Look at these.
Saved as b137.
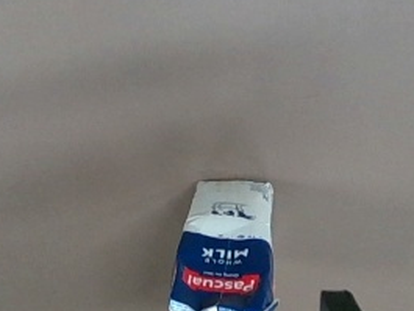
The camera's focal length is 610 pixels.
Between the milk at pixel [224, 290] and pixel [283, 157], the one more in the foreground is the milk at pixel [224, 290].
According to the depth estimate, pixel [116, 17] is 56.5 centimeters from the camera.
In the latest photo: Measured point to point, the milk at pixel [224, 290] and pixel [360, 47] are 26.2 centimeters apart.
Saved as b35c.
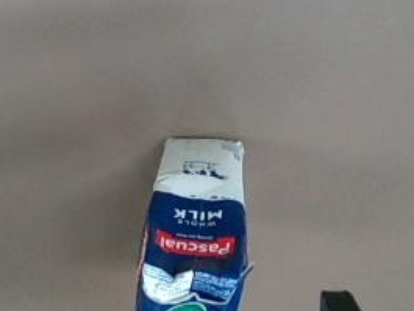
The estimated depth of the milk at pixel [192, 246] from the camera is 42.9 centimeters.
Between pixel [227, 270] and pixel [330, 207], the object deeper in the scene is pixel [330, 207].
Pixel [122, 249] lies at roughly 61.7 centimeters from the camera.
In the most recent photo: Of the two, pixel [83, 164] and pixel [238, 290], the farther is pixel [83, 164].
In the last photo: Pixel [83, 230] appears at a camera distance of 60.9 centimeters.
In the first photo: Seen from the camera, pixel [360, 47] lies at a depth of 56.0 centimeters.
